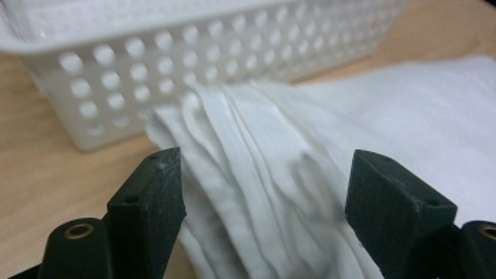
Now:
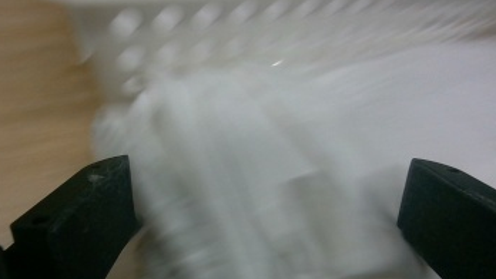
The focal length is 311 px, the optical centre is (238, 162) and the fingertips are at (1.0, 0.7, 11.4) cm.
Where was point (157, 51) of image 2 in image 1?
[61, 60]
